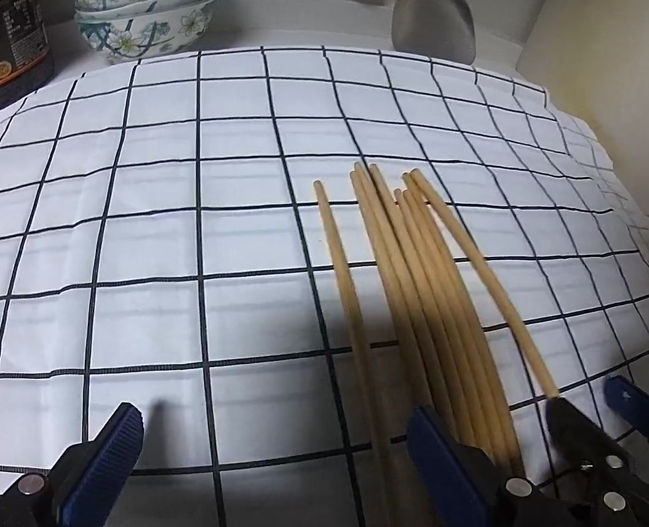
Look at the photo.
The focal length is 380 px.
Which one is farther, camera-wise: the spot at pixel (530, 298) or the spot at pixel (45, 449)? the spot at pixel (530, 298)
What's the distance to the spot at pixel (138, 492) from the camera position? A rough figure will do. 97 mm
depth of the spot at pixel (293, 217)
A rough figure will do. 181 mm
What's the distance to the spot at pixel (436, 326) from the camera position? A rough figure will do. 158 mm
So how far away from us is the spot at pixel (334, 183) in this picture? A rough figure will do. 200 mm
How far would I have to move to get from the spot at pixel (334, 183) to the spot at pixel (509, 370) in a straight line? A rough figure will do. 129 mm
